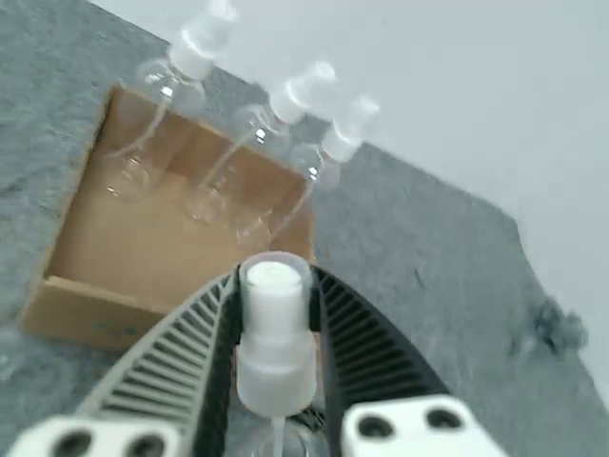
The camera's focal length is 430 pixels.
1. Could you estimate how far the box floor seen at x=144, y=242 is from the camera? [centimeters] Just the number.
29.3
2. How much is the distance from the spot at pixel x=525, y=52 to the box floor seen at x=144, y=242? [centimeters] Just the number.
51.6
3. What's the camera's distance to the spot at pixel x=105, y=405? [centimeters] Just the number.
8.0
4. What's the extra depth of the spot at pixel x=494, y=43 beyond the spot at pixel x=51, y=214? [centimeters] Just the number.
25.8
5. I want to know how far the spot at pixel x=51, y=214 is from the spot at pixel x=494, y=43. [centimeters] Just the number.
51.1
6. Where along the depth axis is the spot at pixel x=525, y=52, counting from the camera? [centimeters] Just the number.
54.3
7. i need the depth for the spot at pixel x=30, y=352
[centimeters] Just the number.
21.5
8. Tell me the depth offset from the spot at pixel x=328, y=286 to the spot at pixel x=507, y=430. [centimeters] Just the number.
29.3
